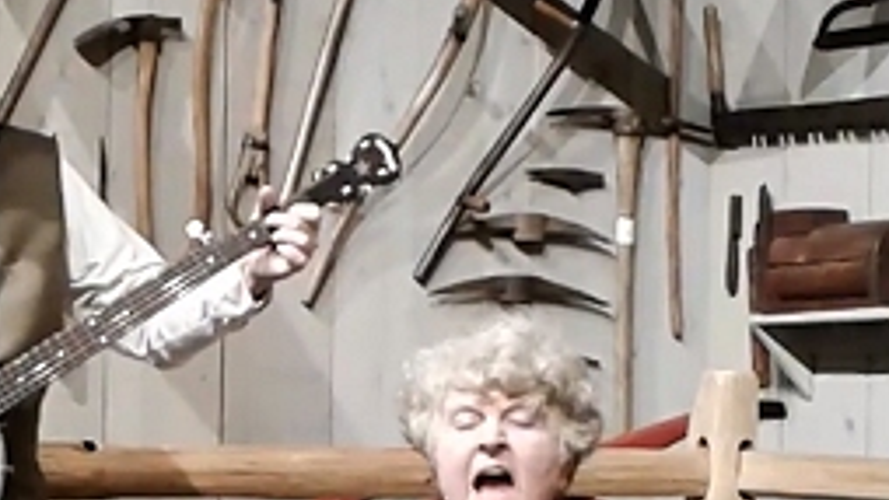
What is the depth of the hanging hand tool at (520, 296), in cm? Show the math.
Opposite edges: (430, 290), (611, 304)
Actual size across the view ~ 40.2 cm
Size in pixels = sqrt((611 - 430)**2 + (304 - 290)**2) = 182 px
Focal length ~ 1700 px
Distance from the camera = focal length * actual size / size in pixels = 1700 * 40.2 / 182 = 375.5 cm
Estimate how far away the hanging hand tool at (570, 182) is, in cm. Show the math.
Opposite edges: (526, 176), (606, 182)
Actual size across the view ~ 18.2 cm
Size in pixels = sqrt((606 - 526)**2 + (182 - 176)**2) = 80 px
Distance from the camera = focal length * actual size / size in pixels = 1700 * 18.2 / 80 = 386.8 cm
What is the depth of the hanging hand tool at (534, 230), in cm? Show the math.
Opposite edges: (457, 230), (613, 242)
Actual size across the view ~ 34.9 cm
Size in pixels = sqrt((613 - 457)**2 + (242 - 230)**2) = 156 px
Distance from the camera = focal length * actual size / size in pixels = 1700 * 34.9 / 156 = 380.3 cm
